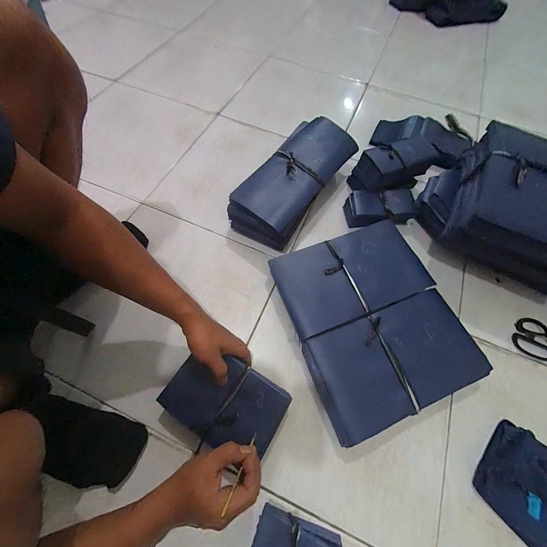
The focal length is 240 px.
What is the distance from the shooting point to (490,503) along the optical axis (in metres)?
0.39

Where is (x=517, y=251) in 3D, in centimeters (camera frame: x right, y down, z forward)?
(46.5, -4.3, 44.7)

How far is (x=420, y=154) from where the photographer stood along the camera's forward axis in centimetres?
60.0

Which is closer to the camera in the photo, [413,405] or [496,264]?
[413,405]

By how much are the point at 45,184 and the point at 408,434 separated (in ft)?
2.11

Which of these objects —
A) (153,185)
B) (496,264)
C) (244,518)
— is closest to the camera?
(244,518)

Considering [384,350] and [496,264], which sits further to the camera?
[496,264]

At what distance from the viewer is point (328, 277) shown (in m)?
0.49

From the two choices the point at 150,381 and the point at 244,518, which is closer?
the point at 244,518

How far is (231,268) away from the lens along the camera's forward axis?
545mm

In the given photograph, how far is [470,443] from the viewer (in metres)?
0.42

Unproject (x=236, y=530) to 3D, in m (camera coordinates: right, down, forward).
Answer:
(-0.058, 0.397, 0.365)

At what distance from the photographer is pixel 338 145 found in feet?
1.97

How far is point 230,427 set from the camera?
0.38 m

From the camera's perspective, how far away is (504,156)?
440mm

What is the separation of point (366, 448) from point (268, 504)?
7.30 inches

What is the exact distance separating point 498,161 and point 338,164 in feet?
1.01

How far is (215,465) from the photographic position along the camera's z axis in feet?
1.00

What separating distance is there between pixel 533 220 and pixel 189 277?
660 mm

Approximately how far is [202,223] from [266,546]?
58.6cm

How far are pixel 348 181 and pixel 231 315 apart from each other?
473 millimetres

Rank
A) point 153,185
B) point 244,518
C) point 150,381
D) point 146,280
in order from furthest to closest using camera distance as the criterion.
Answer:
1. point 153,185
2. point 150,381
3. point 244,518
4. point 146,280

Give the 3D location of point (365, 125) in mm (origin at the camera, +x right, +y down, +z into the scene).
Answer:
(398, -641, 1014)
